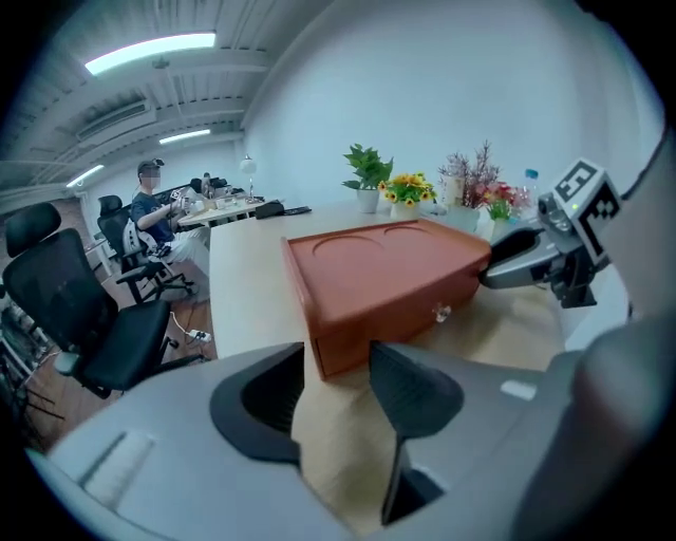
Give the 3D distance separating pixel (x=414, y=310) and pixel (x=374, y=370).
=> 6 cm.
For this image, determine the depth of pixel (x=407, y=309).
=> 12 cm.
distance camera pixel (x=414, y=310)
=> 12 cm.
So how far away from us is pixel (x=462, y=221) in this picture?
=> 33 cm.
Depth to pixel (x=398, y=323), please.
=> 12 cm.
